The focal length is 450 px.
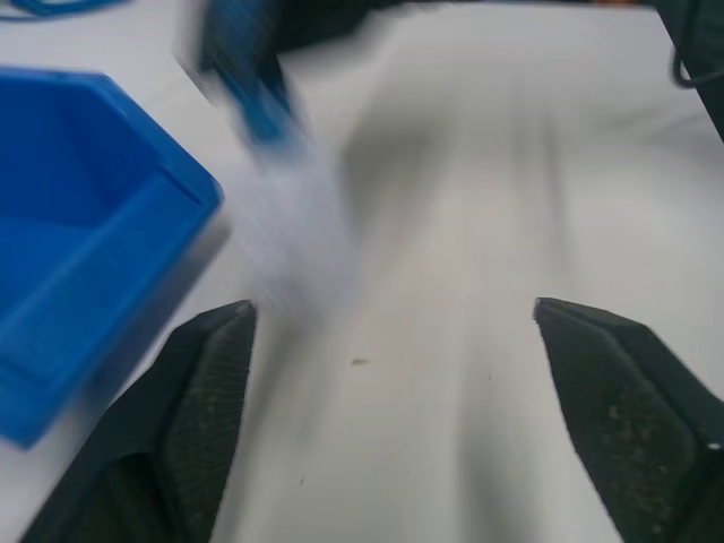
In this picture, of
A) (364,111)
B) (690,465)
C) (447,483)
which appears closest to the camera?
(690,465)

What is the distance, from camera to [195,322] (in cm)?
8.0

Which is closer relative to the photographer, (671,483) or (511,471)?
(671,483)

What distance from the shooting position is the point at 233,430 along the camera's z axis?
0.270 feet

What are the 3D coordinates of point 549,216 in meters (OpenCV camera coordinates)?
(0.103, -0.031, 0.245)

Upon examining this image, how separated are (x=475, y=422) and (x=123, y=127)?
6.76 inches

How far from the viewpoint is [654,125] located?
31.0 centimetres

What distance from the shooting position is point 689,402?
0.200 feet

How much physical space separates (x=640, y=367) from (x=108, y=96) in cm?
19.1

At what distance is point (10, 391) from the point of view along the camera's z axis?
12.3 centimetres

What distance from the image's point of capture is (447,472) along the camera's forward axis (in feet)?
0.47

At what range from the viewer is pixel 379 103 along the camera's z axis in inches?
13.38

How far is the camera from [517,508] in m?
0.13

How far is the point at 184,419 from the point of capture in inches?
2.46

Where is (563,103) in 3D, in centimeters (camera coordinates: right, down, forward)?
(15.5, -13.1, 33.9)

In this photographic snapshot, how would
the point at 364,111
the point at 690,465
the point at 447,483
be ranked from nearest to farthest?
the point at 690,465 < the point at 447,483 < the point at 364,111

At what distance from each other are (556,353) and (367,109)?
27.8 cm

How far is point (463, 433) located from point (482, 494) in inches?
0.79

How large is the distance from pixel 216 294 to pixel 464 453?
0.12 meters

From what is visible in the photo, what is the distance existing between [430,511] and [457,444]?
0.078ft

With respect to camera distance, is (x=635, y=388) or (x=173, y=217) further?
(x=173, y=217)

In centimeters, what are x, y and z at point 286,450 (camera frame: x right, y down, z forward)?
(-2.5, 5.9, 14.7)
